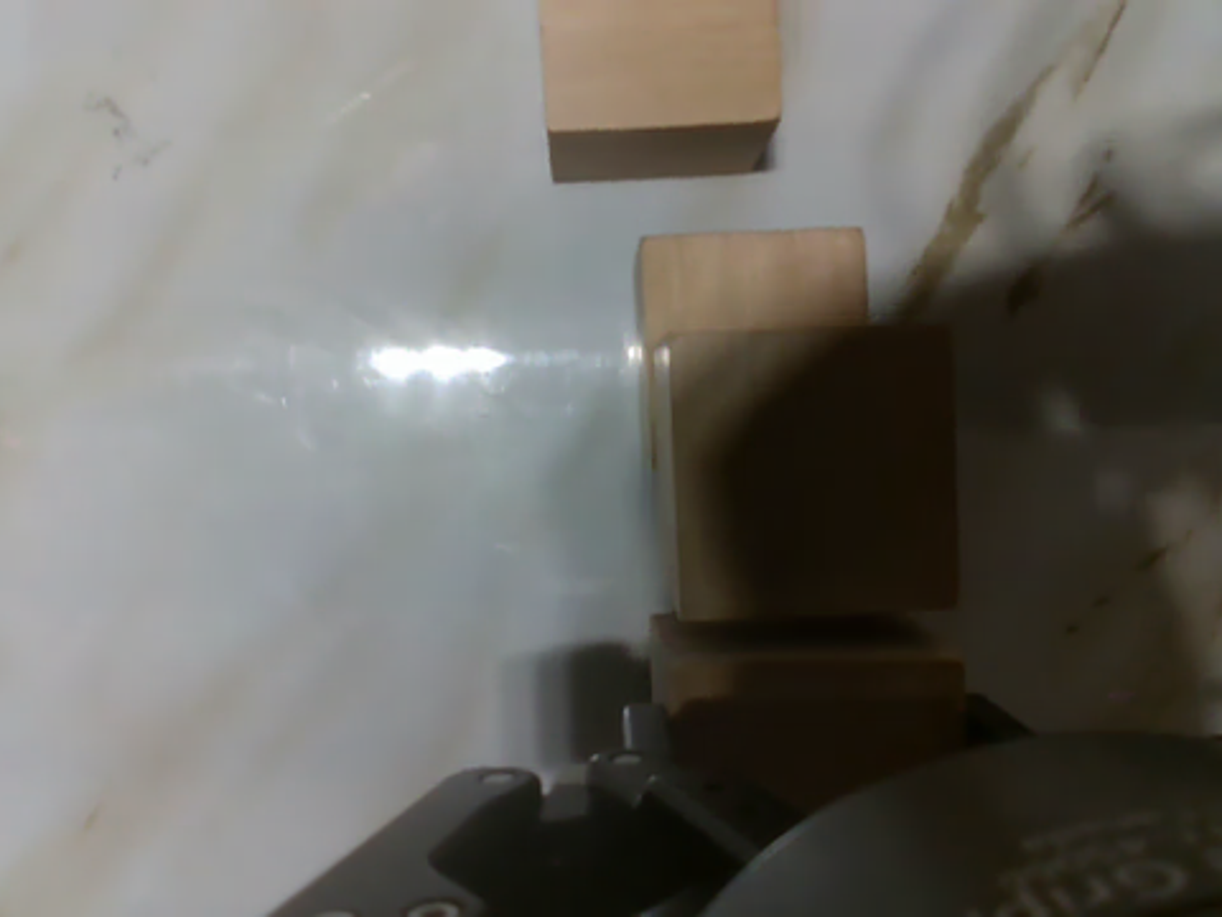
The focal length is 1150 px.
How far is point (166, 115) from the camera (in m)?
0.287
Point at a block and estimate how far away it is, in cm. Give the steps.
Location: (660, 64)
Opposite edges: (546, 90), (780, 90)
Apparent span = 780 − 546 = 234 px
Physical span ≈ 4.9 cm
Distance = focal length × physical span / apparent span = 1150 × 4.9 / 234 = 24.1 cm
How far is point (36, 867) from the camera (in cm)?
29.1
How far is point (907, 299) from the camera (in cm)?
29.5
